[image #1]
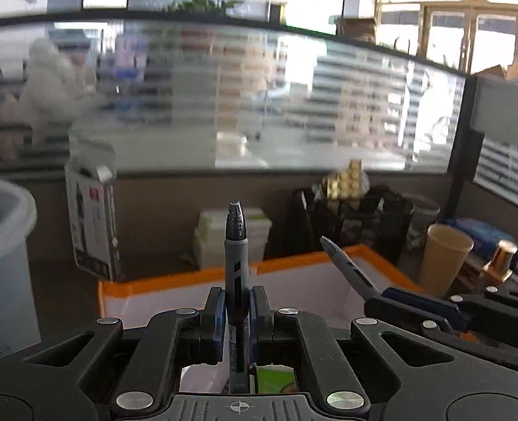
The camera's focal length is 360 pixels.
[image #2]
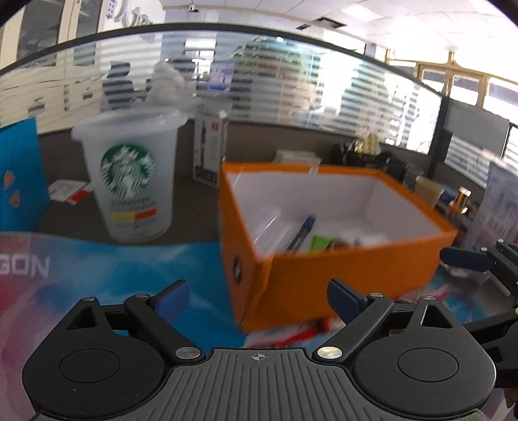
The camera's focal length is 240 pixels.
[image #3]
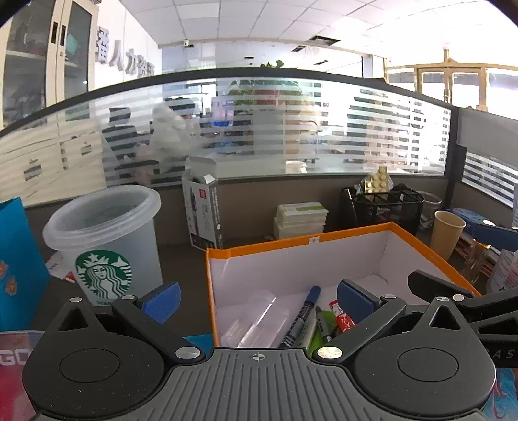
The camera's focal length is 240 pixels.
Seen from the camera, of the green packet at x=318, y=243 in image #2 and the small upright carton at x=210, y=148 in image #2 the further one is the small upright carton.
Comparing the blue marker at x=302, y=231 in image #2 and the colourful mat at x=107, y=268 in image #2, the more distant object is the blue marker.
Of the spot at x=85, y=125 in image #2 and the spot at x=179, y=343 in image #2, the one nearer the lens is the spot at x=179, y=343 in image #2.
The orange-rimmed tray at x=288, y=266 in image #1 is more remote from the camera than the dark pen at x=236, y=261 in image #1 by 24cm.
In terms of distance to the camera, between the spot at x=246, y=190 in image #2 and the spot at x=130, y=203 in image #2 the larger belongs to the spot at x=246, y=190 in image #2.
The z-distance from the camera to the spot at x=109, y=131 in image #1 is 44cm.
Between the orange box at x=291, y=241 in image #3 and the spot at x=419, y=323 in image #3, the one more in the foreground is the spot at x=419, y=323 in image #3.
